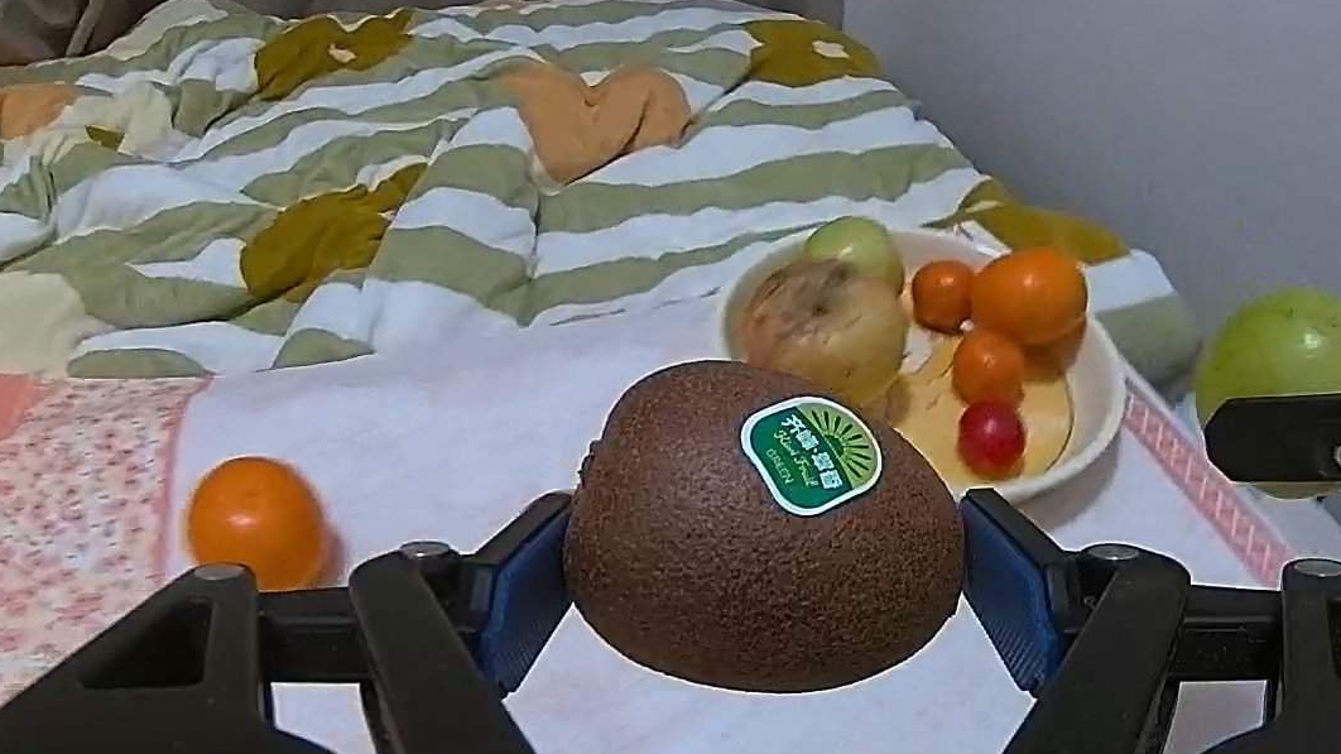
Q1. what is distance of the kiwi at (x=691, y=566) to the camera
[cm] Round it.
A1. 12

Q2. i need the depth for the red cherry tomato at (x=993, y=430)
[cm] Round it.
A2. 41

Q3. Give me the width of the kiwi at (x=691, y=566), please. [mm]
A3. 57

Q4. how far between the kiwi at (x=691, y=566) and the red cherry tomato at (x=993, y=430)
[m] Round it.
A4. 0.30

